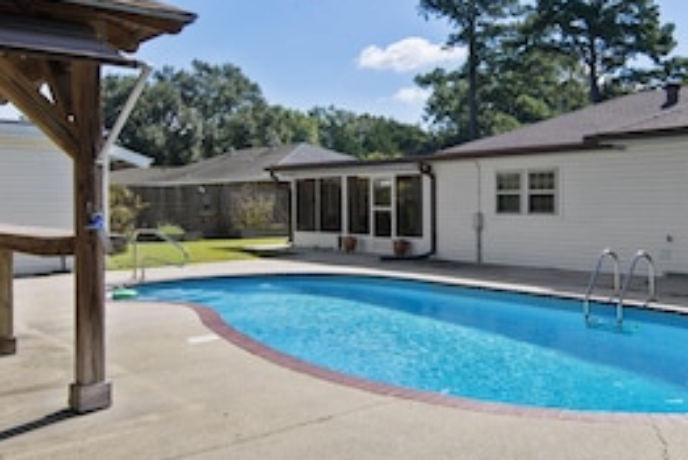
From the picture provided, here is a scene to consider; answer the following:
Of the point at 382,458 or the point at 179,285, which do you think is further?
the point at 179,285

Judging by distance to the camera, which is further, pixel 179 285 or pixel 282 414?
pixel 179 285

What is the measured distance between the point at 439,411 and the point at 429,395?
407 mm

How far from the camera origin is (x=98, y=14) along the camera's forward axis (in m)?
5.07

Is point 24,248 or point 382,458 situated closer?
point 382,458

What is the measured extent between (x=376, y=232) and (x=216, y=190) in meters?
11.2

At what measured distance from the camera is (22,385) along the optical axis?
19.8 feet

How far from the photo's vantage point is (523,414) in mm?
4609

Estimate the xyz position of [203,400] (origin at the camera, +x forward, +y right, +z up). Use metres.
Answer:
(5.33, -0.95, -1.21)

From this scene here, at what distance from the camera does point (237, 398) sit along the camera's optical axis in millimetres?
5352

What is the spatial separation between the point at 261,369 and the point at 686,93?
1214 cm

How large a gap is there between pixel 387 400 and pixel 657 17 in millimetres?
32812

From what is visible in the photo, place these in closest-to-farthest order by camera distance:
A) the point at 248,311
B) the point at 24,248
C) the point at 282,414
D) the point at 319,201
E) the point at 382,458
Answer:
the point at 382,458 → the point at 282,414 → the point at 24,248 → the point at 248,311 → the point at 319,201

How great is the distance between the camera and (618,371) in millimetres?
6976

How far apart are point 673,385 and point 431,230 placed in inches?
396

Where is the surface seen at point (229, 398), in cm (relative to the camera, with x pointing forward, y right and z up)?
(536, -77, -120)

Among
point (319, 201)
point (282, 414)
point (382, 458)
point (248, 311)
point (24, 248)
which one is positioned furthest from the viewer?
point (319, 201)

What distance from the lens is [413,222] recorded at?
659 inches

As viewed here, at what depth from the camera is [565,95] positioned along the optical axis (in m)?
35.5

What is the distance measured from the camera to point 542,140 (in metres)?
14.5

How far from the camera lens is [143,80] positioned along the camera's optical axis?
6.04 metres

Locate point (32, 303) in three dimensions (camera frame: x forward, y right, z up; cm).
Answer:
(1064, -418, -98)

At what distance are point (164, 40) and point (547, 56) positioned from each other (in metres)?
31.6
